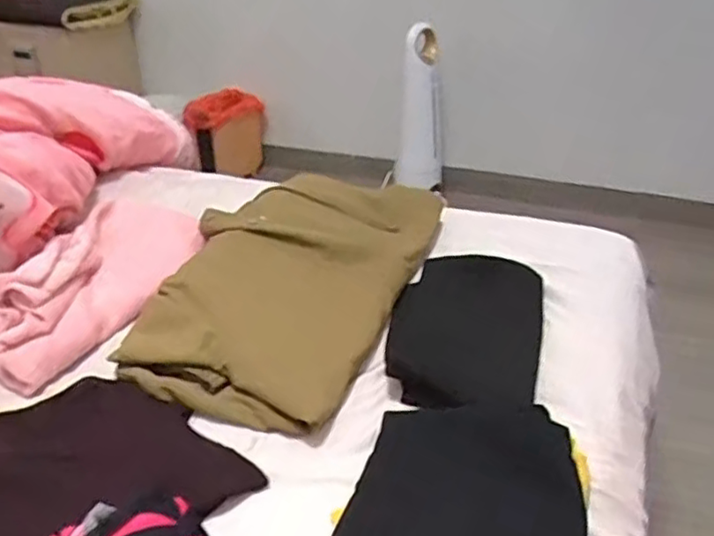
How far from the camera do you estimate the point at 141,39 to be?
8.693 feet

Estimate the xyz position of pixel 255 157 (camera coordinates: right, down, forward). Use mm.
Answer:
(-367, -399, 2391)

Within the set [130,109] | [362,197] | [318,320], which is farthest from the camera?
[130,109]

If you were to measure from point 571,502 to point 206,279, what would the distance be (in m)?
0.49

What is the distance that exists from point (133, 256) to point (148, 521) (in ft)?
1.56

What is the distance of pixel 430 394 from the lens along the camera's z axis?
706 millimetres

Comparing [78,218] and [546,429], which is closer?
[546,429]

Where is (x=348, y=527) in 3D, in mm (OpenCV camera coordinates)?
(-7, 222, 567)

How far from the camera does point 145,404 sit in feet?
2.36

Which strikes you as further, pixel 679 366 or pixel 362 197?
pixel 679 366

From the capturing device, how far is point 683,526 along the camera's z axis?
4.004 feet

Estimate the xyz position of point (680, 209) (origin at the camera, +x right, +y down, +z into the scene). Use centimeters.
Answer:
(112.3, -20.4, 230.4)

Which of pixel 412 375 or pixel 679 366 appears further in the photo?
pixel 679 366

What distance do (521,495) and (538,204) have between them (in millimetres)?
2012

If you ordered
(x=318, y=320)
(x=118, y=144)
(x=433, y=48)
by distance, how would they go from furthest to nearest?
(x=433, y=48) > (x=118, y=144) > (x=318, y=320)

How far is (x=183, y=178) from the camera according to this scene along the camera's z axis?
4.122 ft

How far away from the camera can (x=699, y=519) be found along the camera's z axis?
48.27 inches

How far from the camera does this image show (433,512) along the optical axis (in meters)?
0.57

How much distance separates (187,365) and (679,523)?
0.99 metres

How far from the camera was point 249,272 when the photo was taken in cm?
83.9

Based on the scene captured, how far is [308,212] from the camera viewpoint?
100.5 centimetres

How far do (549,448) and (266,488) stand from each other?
0.27 meters

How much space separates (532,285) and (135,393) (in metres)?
0.49
